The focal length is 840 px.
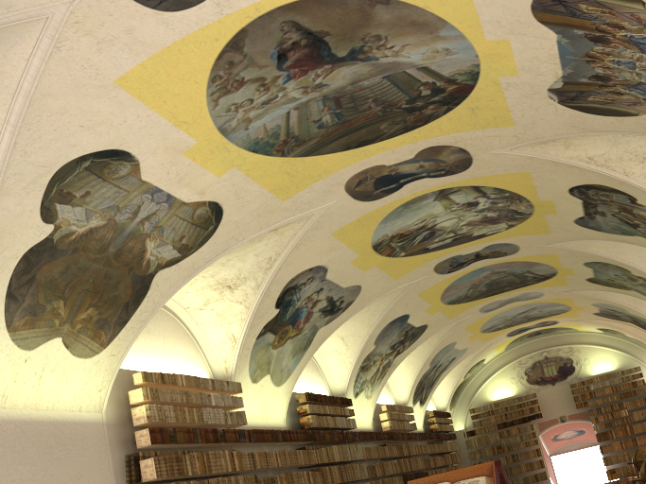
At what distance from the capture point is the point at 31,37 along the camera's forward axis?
905cm

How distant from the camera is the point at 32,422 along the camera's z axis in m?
12.3

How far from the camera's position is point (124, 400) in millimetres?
14811

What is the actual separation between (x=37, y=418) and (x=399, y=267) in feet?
36.5

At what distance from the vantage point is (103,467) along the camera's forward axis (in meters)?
13.5

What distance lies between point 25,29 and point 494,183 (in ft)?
34.3

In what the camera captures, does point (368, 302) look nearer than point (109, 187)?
No

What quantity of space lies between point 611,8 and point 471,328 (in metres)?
23.9

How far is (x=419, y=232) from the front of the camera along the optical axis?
19.5m

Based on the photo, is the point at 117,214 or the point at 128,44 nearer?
the point at 128,44

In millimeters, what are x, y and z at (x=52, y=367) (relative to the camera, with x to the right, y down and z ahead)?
(-4006, 1870, 12697)

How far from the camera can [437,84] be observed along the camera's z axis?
487 inches

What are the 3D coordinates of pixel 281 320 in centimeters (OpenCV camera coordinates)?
(-94, 180, 1917)

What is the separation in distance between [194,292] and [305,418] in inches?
233

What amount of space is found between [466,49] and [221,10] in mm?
3423

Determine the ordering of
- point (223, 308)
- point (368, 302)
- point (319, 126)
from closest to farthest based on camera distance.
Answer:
point (319, 126) → point (223, 308) → point (368, 302)

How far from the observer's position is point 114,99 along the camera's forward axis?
34.3 feet

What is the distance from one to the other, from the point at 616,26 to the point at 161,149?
615cm

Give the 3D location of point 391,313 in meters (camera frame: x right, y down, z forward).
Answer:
(2.01, 2.11, 24.59)

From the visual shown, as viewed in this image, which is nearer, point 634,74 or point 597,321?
point 634,74

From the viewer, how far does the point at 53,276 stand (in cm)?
1209

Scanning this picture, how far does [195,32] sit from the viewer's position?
9977 mm

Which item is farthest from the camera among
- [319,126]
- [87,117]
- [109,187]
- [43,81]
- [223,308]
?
[223,308]
